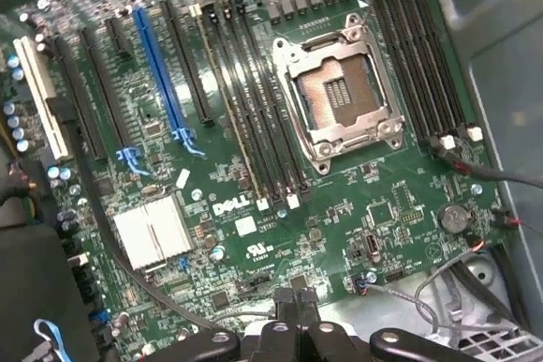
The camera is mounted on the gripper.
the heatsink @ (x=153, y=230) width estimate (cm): 4.5
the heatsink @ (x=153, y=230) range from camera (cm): 26.1
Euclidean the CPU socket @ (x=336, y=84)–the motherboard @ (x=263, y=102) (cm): 5.4
